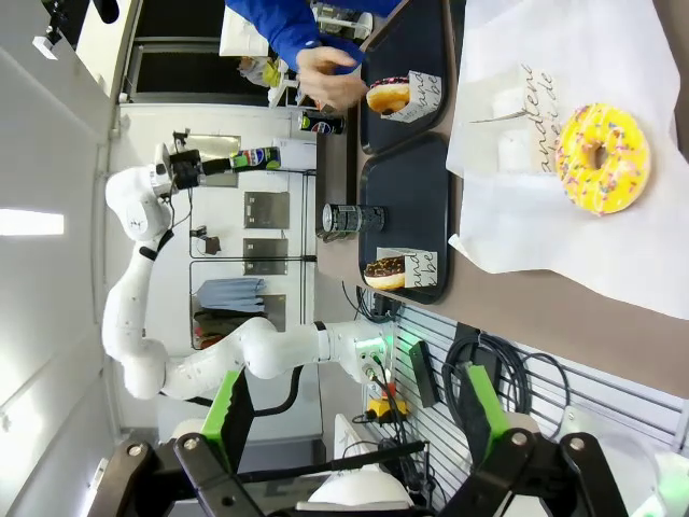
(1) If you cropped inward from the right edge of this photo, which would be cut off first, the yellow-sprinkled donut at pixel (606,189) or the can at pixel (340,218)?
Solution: the yellow-sprinkled donut
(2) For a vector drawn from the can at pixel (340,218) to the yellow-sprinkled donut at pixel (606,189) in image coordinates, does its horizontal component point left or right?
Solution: right
